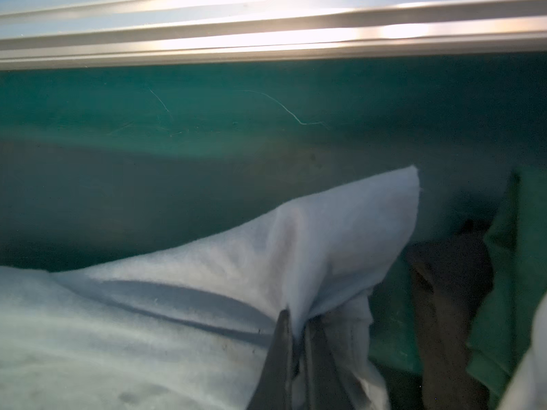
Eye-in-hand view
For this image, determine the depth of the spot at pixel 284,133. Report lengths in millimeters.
Approximately 195 millimeters
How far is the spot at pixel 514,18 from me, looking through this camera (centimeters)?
Approximately 9.7 centimeters
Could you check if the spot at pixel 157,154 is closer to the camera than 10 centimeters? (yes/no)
No
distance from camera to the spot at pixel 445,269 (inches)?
Approximately 5.1 inches
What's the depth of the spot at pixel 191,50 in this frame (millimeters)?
Approximately 151 millimeters
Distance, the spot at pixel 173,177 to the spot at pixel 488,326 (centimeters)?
Approximately 23.4 centimeters
